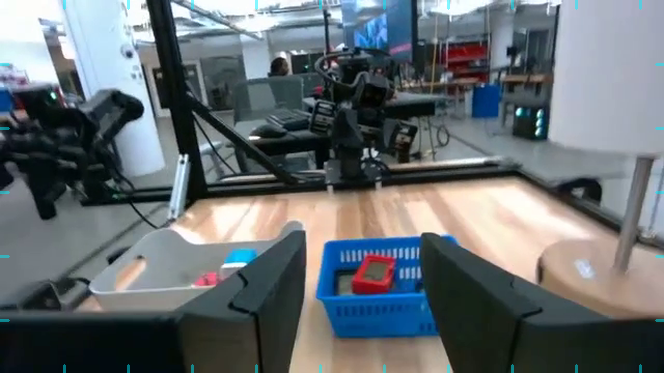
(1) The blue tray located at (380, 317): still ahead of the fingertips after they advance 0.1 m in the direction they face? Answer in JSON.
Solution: {"estimate": true}
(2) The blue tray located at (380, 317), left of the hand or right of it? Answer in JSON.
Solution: {"estimate": "right"}
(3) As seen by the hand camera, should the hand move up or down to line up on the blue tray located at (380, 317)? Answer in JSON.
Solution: {"estimate": "down"}
